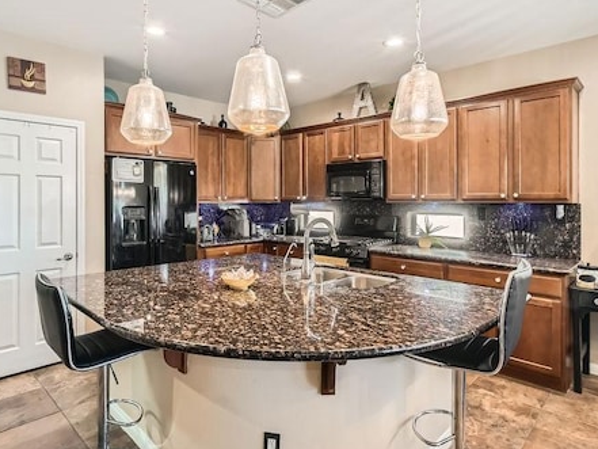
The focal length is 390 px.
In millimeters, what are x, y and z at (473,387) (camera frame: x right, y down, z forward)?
(1297, 1203, 3044)

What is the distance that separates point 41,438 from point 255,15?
9.95ft

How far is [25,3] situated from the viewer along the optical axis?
2.48 m

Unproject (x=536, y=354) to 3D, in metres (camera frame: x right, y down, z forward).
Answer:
(1.77, 0.97, 3.06)

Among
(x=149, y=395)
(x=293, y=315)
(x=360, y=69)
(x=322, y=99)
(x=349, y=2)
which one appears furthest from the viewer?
(x=322, y=99)

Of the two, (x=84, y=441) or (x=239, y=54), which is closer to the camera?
(x=84, y=441)

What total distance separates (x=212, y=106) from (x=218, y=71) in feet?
4.32

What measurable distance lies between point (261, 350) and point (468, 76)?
367 centimetres

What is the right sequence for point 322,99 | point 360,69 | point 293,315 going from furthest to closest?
1. point 322,99
2. point 360,69
3. point 293,315

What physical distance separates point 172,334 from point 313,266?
1.20 meters

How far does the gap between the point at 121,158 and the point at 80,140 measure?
15.1 inches

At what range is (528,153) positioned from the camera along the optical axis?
3231 millimetres

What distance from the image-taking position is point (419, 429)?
2.02 meters

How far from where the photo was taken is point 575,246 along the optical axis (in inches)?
132

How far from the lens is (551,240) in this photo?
346 centimetres

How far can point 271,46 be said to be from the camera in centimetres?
333

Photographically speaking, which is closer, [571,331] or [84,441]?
[84,441]

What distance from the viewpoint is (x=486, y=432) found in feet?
8.11

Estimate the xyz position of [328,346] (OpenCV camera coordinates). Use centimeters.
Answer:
(9, 38, 126)

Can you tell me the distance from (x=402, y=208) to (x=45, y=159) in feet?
11.5

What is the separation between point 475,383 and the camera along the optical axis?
3.13 m

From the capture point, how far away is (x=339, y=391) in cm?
167

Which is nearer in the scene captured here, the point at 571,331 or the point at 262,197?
the point at 571,331
